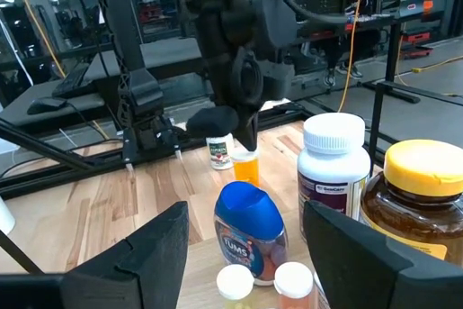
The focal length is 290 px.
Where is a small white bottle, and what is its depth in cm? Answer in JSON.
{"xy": [220, 144], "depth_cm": 52.2}
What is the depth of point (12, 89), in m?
3.078
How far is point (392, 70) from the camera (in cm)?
285.0
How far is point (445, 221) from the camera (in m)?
0.167
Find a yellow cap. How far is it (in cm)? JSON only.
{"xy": [428, 166], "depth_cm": 16.8}
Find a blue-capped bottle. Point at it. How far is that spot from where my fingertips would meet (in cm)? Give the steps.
Where the fingertips would meet: pixel (251, 212), depth: about 10.9 cm
Blue-capped bottle: pixel (250, 230), depth: about 23.1 cm
Forward = object depth - fingertip depth = 23.1 - 10.9 = 12.2 cm
Right of the fingertips: about 1.1 cm
Down from the fingertips: about 3.5 cm
Distance = sqrt(forward^2 + right^2 + down^2) = sqrt(12.2^2 + 1.1^2 + 3.5^2) = 12.7 cm
